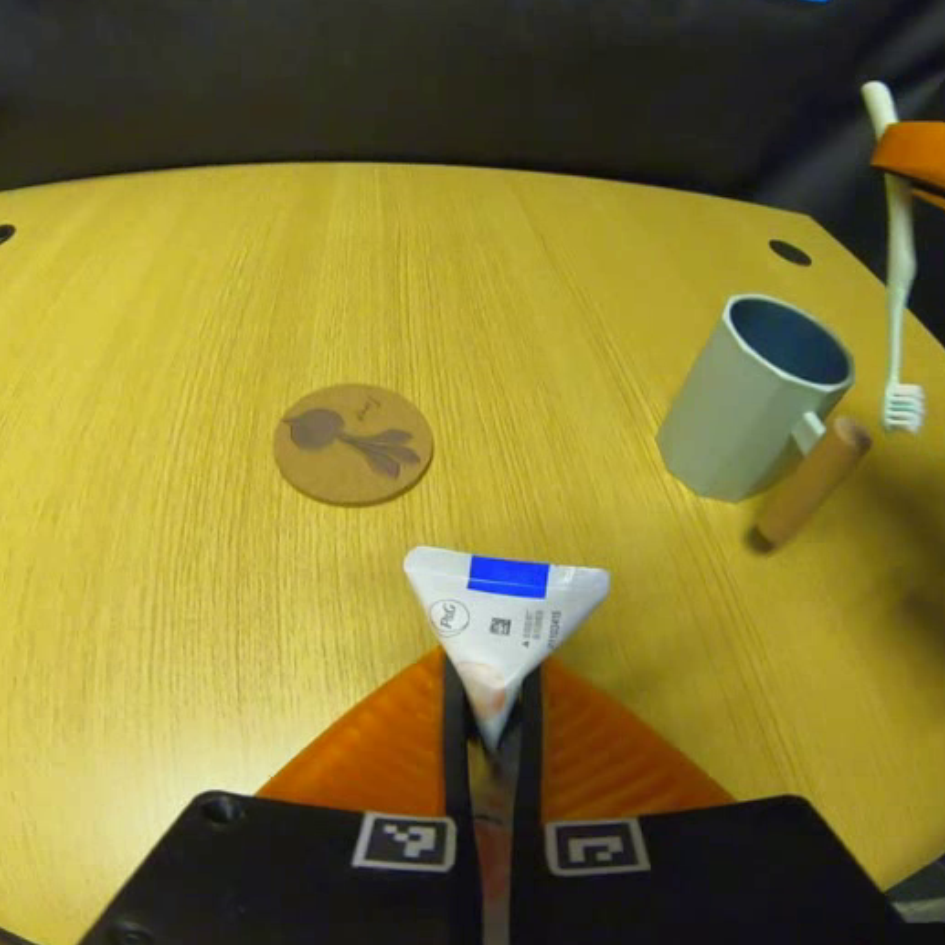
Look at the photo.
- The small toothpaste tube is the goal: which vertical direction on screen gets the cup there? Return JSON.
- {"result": "down"}
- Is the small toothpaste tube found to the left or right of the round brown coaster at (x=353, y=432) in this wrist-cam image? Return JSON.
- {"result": "right"}
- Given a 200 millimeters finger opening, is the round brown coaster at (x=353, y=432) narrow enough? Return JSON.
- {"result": true}
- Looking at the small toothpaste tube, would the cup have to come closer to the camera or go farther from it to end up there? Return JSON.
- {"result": "closer"}
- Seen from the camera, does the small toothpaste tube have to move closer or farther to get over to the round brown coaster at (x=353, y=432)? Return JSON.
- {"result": "farther"}
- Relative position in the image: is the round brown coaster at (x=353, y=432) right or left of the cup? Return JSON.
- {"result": "left"}
